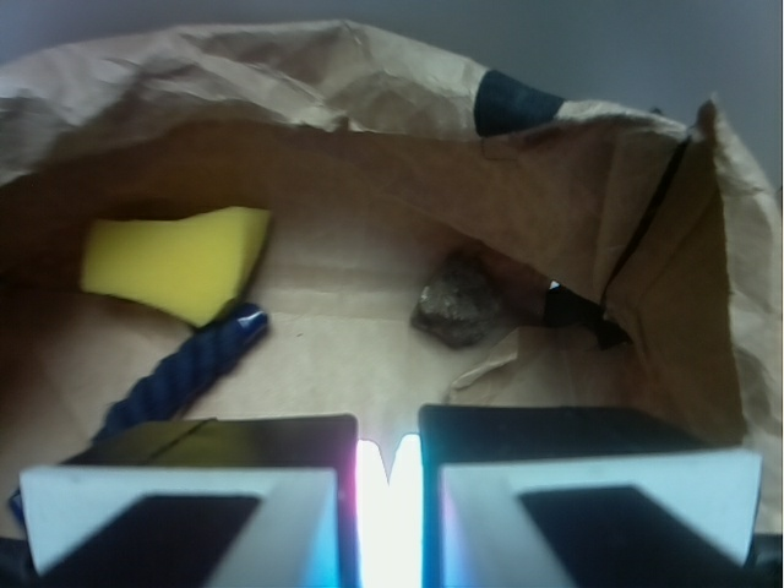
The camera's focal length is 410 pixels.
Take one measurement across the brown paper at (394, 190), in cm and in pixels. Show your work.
Physical span ≈ 13.2 cm
Edge pixels: (382, 450), (402, 38)
Apparent span = √((402 − 382)² + (450 − 38)²) = 412 px
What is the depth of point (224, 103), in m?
0.11
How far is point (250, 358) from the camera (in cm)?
15.7
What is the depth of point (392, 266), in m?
0.17
